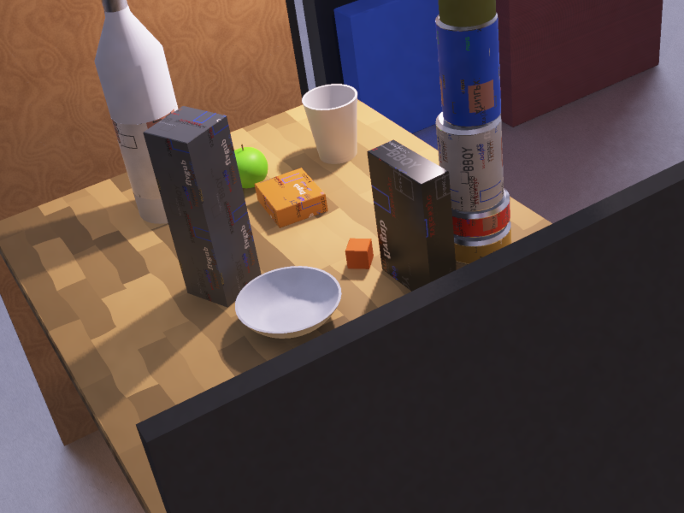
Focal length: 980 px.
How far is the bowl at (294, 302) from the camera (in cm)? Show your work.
Actual size: about 12.0 cm
Edge pixels: (235, 302), (339, 302)
Size in pixels = 339 - 235 = 104 px
Distance from the camera = focal length * actual size / size in pixels = 980 * 12.0 / 104 = 113.1 cm
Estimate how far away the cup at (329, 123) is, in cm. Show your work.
Actual size: about 11.5 cm
Edge pixels: (329, 85), (329, 163)
Size in pixels = 163 - 85 = 78 px
Distance from the camera = focal length * actual size / size in pixels = 980 * 11.5 / 78 = 144.5 cm
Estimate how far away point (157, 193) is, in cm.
132.5
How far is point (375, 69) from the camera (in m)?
2.560
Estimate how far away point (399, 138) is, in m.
1.462
